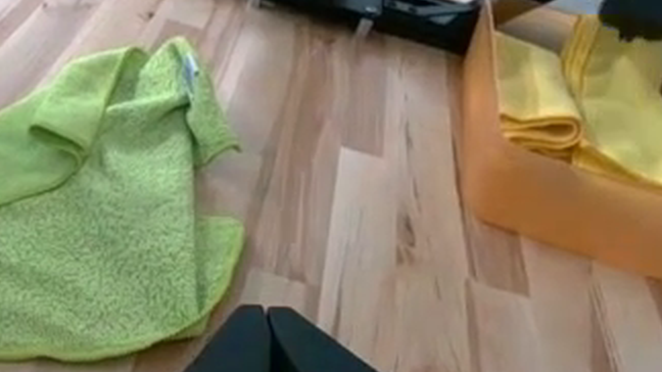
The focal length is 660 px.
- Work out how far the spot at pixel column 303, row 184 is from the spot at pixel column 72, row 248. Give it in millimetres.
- Looks like 166 mm.
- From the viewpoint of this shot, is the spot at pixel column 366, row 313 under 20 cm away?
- no
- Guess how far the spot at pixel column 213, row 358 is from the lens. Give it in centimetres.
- About 8.0 cm.
